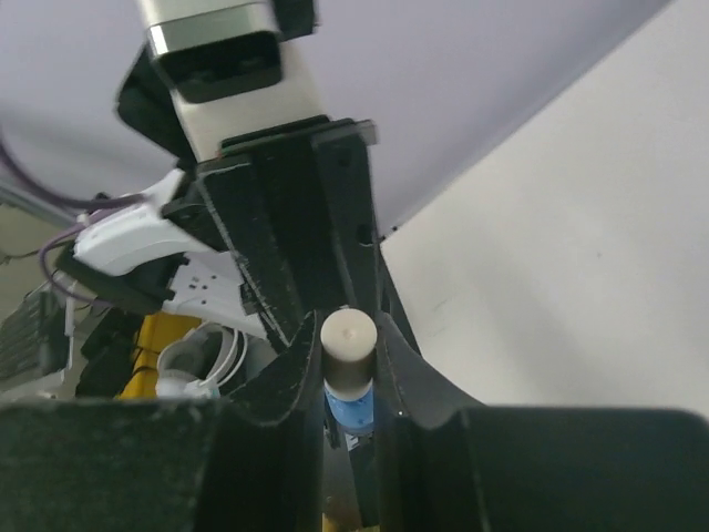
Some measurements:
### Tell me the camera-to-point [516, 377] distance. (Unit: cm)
52.6cm.

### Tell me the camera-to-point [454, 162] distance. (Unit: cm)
84.0cm.

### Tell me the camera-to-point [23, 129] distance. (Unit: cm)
62.4cm.

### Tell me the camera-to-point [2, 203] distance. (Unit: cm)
69.6cm.

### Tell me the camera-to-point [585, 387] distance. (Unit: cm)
46.7cm.

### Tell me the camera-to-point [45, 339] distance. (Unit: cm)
68.2cm.

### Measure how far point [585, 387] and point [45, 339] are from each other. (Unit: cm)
77.4cm.

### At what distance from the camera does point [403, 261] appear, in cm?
76.9cm.

